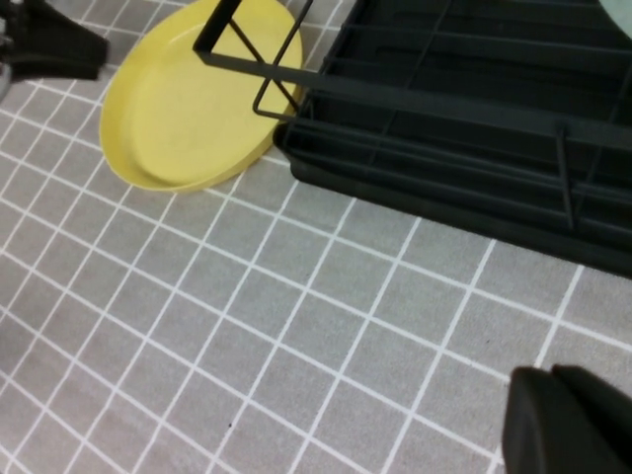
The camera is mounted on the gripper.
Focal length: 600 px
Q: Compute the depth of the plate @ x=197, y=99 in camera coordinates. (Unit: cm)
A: 49 centimetres
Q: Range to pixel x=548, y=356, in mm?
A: 309 millimetres
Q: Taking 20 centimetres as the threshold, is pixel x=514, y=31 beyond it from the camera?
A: yes
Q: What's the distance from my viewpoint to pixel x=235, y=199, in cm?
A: 43 centimetres
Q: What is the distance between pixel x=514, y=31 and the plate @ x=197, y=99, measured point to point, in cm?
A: 25 centimetres
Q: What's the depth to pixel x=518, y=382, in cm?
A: 11 centimetres
